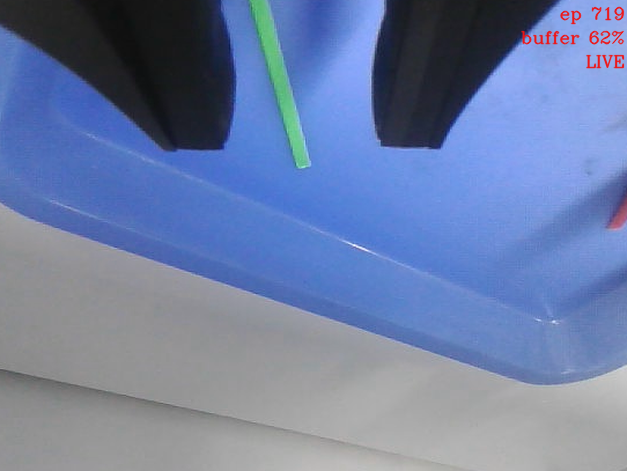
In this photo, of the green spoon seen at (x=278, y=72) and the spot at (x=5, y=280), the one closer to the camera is the green spoon seen at (x=278, y=72).
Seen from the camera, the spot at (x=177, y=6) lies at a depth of 71 millimeters.
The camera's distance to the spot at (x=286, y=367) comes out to 366 millimeters.
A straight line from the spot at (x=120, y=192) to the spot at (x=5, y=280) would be 115 millimeters long.
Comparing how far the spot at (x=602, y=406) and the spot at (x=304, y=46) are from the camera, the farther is the spot at (x=602, y=406).
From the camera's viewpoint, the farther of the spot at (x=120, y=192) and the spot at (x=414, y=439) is the spot at (x=414, y=439).
